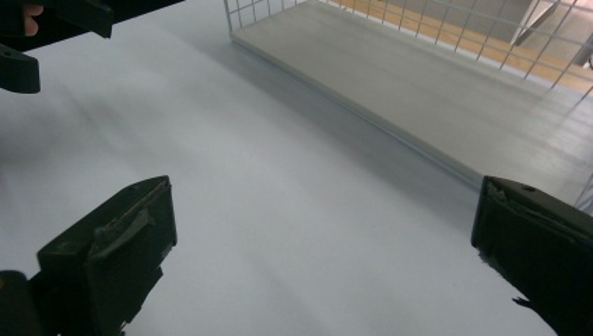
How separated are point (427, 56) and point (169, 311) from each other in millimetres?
347

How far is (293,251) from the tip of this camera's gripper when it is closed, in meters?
0.11

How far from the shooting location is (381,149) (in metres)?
0.27

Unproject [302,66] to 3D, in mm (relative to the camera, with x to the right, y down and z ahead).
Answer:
(8, -112, 336)

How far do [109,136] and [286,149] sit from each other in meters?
0.17

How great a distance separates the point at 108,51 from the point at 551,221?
18.76 inches

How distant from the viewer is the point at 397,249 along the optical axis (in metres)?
0.21

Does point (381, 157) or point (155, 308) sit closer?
point (155, 308)

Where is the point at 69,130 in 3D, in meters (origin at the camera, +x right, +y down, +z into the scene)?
(-0.224, -0.036, 0.298)

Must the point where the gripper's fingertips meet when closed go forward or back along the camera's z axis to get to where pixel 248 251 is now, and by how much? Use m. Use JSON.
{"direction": "forward", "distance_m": 0.102}

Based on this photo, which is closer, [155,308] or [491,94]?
[155,308]

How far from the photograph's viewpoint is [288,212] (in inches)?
9.22

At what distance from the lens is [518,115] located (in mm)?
275

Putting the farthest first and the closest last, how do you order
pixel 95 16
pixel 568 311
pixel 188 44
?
pixel 188 44 > pixel 95 16 > pixel 568 311

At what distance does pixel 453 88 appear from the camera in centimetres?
30.2

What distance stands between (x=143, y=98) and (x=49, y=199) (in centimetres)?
13.6

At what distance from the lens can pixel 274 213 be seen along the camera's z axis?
23.4cm

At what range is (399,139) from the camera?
274mm

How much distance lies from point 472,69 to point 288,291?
297 millimetres

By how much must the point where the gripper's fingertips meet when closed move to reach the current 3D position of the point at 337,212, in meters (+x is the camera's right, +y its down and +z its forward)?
(0.023, 0.027, 0.121)

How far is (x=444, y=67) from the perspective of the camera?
0.33m

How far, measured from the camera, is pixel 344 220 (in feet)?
0.75

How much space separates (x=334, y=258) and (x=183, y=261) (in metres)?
0.10

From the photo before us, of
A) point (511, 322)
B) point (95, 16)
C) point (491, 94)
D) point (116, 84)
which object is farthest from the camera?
point (116, 84)

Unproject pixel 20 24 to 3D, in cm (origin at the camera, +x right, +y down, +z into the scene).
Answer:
(-20.7, -10.7, 22.7)

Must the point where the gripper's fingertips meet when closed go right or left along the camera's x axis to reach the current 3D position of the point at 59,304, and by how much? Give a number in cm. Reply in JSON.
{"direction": "left", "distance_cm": 5.2}

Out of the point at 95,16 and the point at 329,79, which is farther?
the point at 329,79
